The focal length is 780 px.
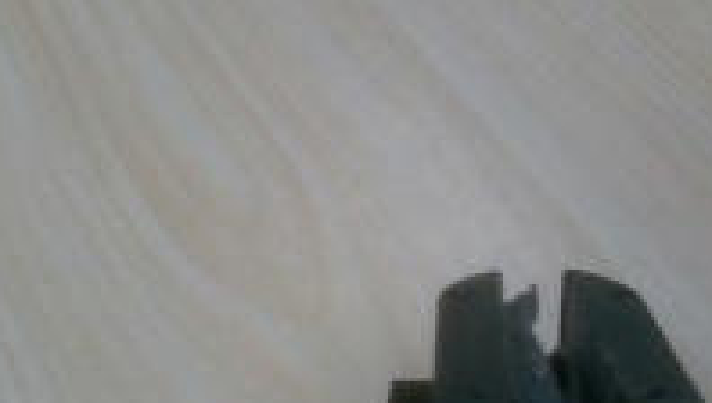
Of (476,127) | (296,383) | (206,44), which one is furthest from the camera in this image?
(206,44)

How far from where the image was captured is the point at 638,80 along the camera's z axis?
15.1 cm

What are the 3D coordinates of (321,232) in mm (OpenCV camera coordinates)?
(-6, 6, 145)

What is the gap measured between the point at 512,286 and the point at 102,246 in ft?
0.25

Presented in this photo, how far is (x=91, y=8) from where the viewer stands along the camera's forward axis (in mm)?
181

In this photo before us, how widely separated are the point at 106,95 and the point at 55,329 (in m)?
0.05

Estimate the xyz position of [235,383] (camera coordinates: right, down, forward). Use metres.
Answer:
(-0.020, 0.031, 0.132)

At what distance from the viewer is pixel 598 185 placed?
0.14m

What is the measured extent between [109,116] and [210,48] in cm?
2.5

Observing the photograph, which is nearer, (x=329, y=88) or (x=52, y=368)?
(x=52, y=368)

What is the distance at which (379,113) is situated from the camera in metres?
0.16

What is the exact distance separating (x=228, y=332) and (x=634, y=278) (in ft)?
0.23

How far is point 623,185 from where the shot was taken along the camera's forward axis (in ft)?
0.46

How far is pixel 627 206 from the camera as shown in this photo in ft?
0.45

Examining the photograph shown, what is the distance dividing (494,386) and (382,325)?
59 millimetres

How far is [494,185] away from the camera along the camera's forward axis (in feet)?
0.47

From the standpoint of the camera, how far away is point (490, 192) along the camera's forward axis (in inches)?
5.65

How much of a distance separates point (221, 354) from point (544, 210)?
62mm

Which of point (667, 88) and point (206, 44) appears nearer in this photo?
point (667, 88)

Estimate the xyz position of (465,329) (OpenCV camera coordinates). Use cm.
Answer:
(1.2, 1.4, 8.7)

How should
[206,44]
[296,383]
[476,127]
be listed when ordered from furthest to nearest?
1. [206,44]
2. [476,127]
3. [296,383]

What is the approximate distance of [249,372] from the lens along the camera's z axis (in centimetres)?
13.3

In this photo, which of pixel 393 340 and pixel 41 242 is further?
pixel 41 242
